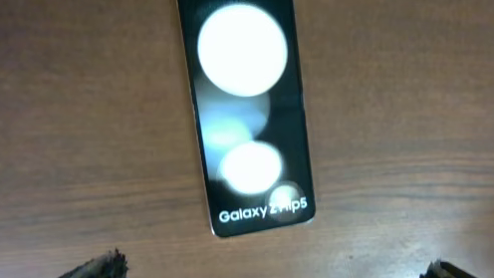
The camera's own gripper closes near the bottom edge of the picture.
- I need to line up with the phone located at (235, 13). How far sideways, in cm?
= left: 2.8
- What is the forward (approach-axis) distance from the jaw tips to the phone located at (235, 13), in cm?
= 15.1
